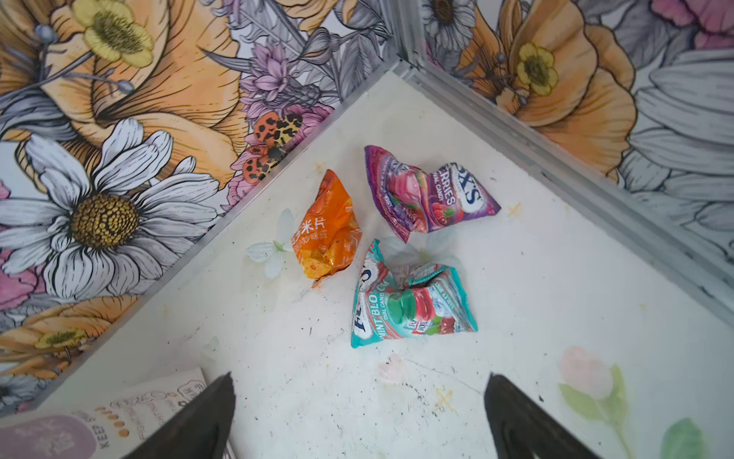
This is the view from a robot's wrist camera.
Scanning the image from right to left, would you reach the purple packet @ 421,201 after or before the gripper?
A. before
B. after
A
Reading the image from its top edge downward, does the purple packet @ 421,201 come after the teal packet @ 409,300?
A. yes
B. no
B
